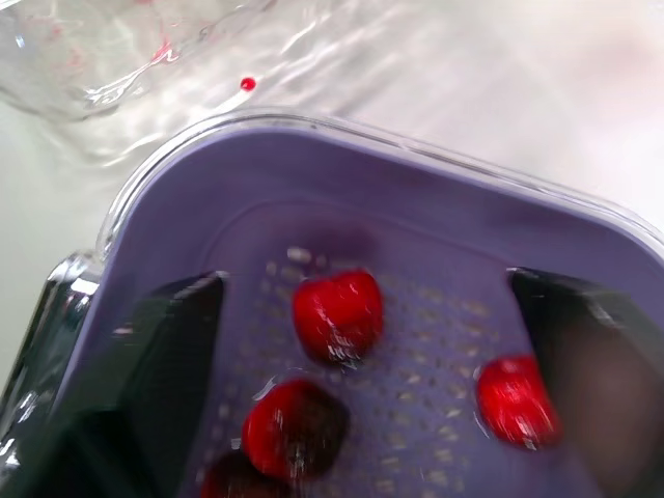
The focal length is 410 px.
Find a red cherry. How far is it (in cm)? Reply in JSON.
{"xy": [337, 311], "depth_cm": 13.7}
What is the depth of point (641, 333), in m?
0.065
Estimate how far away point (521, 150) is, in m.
0.173
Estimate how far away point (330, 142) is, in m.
0.114
